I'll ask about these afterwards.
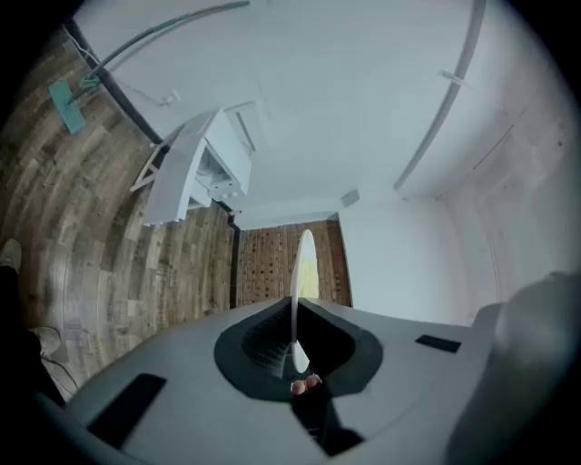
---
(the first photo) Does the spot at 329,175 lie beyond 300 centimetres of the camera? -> No.
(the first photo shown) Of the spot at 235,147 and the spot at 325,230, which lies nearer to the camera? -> The spot at 235,147.
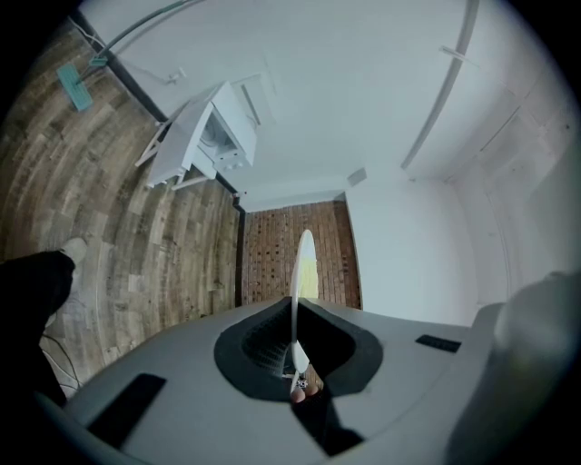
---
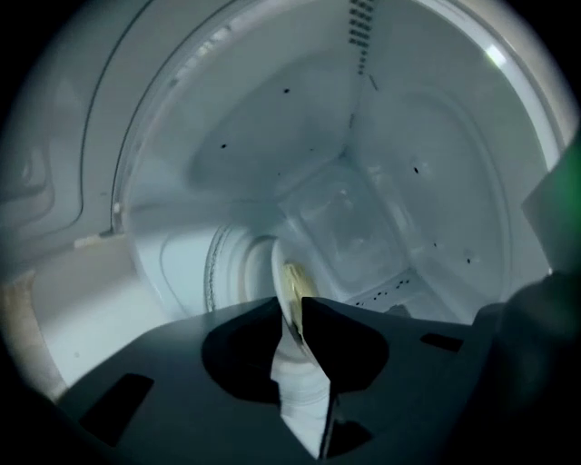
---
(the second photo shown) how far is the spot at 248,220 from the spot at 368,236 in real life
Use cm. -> 145.2 centimetres.
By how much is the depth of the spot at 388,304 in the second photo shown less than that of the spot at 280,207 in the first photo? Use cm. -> 51.6 centimetres.
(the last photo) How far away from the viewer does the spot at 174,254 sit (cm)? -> 7.7 centimetres.
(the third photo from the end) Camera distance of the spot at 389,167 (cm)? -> 108.0 centimetres.
